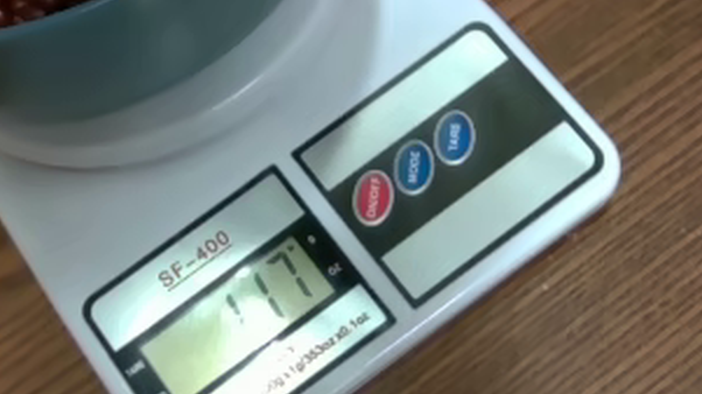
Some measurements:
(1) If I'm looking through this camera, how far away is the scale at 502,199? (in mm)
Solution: 213 millimeters.
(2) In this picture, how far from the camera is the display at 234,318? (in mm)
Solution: 201 millimeters.
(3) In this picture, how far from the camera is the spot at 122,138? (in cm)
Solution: 20.7 centimeters.
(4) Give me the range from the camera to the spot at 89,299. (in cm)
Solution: 20.2 centimeters.
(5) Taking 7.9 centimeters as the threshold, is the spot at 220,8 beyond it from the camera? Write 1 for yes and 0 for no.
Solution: 1
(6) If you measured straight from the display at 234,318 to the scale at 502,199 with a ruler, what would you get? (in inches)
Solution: 3.1 inches.
